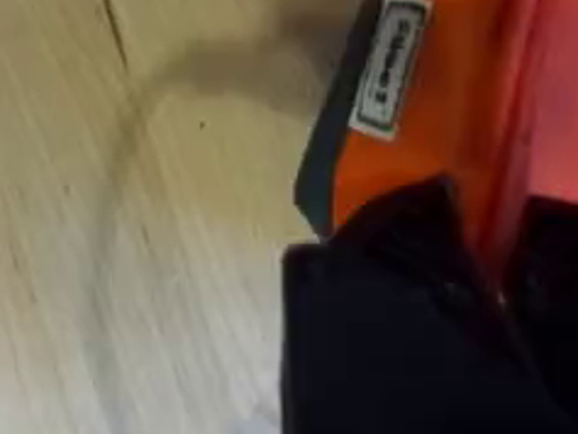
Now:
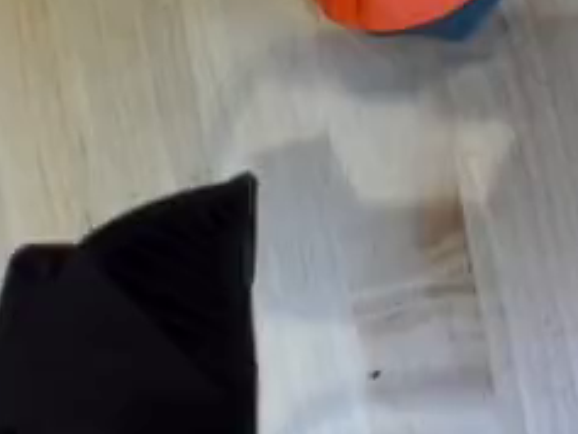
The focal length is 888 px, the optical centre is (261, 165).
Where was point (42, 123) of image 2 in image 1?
[47, 430]
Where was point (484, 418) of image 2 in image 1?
out of view
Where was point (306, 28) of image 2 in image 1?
hidden
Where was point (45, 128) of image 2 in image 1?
out of view
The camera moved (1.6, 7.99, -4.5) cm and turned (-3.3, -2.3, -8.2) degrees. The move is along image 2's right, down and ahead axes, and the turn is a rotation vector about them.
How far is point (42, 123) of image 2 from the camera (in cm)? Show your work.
Same point in image 1: (47, 430)
Lens distortion: small
Without the rotation = (47, 430) rotated by (3.3, 2.3, 8.2) degrees = (56, 343)
Parallax in y = 343 - 123 = 220 px
Pixels from centre = 343 - 165 = 178 px
Depth = (focal length * move down - pixels from centre * move ahead) / parallax = (888 * 7.99 - 178 * (-4.5)) / 220 = (7095.12 - (-801)) / 220 = 7896.12 / 220 = 35.9 cm
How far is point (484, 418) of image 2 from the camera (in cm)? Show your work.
Same point in image 1: out of view, so can't triangulate
Estimated depth ≈ 31.4 cm
